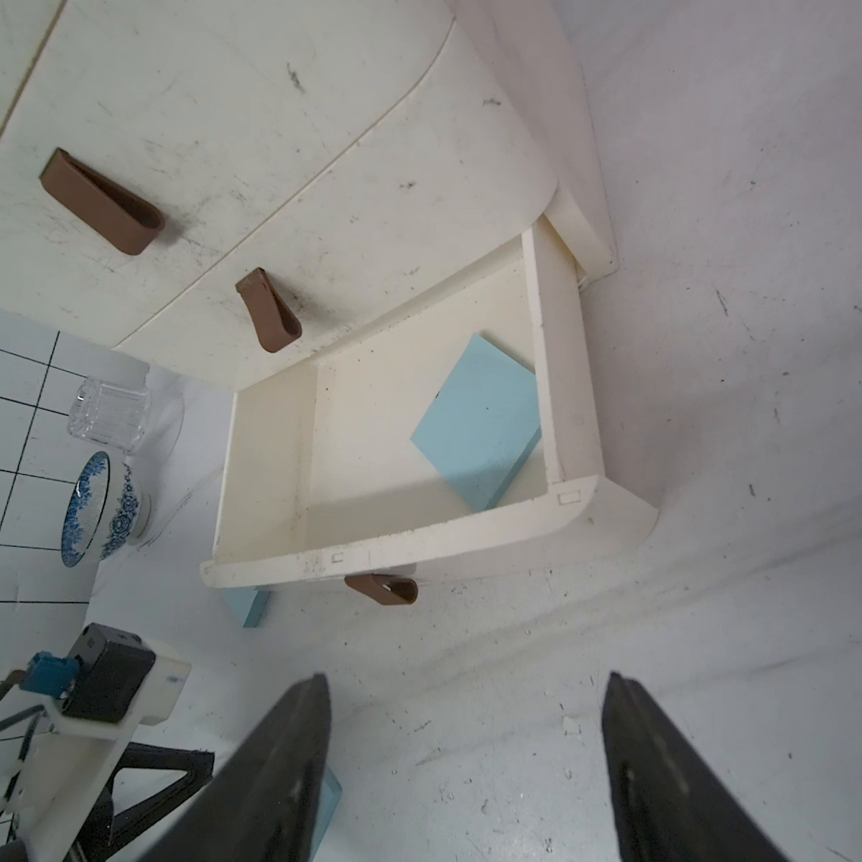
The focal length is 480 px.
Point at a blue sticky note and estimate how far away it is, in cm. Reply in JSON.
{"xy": [475, 435], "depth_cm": 28.2}
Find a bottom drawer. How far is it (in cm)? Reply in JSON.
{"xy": [336, 504], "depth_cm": 34.7}
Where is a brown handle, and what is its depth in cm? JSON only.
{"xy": [126, 220], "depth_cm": 18.4}
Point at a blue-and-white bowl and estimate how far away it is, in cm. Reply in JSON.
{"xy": [106, 510], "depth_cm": 50.1}
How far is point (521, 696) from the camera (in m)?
0.242
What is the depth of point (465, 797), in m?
0.245
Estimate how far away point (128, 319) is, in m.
0.256
